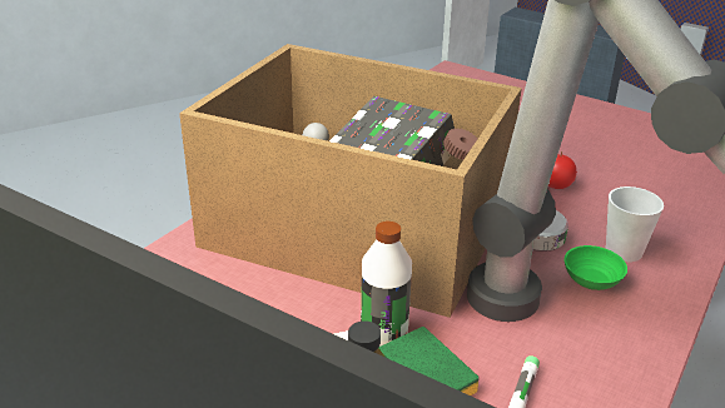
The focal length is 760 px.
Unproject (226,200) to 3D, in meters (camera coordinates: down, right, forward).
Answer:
(-0.004, -0.191, 1.078)

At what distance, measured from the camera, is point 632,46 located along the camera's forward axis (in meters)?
0.760

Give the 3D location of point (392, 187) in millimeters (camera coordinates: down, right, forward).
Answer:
(-21, 38, 950)

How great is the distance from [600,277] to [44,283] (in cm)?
78.4

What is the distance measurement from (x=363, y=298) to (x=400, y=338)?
0.068m

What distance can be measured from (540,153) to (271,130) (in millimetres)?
349

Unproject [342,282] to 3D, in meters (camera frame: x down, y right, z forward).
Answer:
(0.110, -0.028, 1.064)

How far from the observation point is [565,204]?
4.156ft

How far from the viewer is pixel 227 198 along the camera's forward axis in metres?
1.074

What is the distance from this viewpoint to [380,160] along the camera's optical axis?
3.078 feet

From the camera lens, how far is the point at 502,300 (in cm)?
99.3

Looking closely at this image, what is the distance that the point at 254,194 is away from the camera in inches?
41.34

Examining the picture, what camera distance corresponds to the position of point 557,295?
3.470 feet

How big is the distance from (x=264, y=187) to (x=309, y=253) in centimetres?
11.2

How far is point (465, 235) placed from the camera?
0.986m

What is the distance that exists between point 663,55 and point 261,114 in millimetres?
658

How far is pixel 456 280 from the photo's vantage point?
999mm
